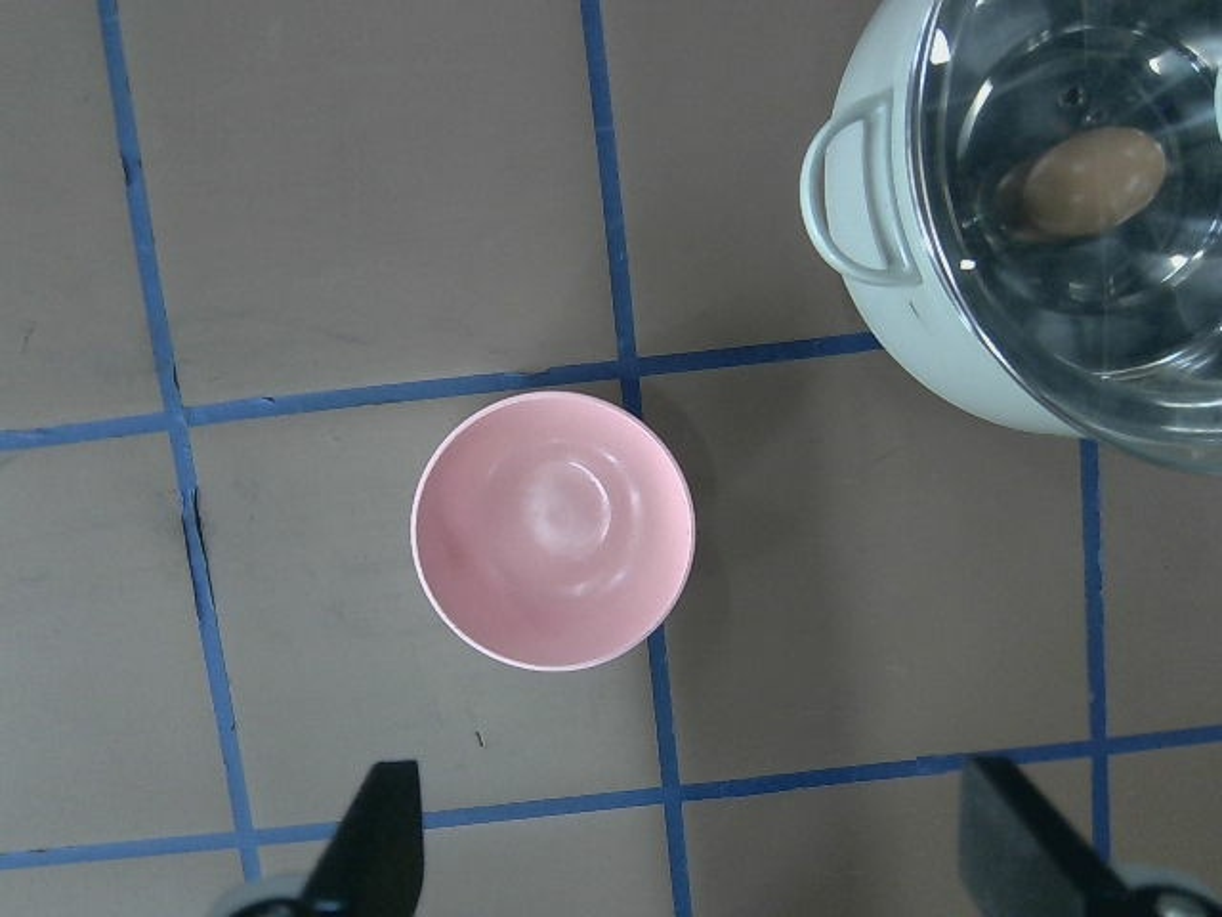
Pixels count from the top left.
Q1. If the egg seen at (1100, 176) and the pink bowl seen at (554, 520) were moved into a crowded drawer, which would need the larger clear patch, the pink bowl seen at (554, 520) or the egg seen at (1100, 176)?
A1. The pink bowl

Q2. Should the robot plan a narrower path for the egg seen at (1100, 176) than for the pink bowl seen at (554, 520)?
A2. Yes

